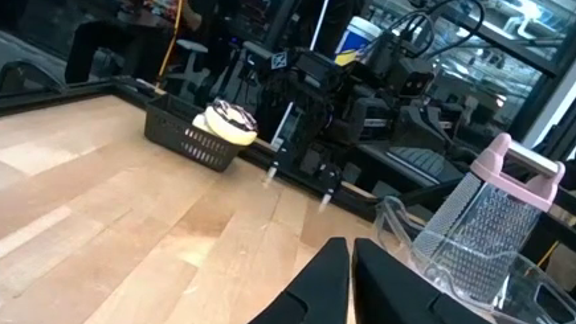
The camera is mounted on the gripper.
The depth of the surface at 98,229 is 0.4 m.
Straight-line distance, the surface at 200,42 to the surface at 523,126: 2.7 m.
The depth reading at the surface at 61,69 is 3.3 m.
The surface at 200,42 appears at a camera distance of 3.1 m.
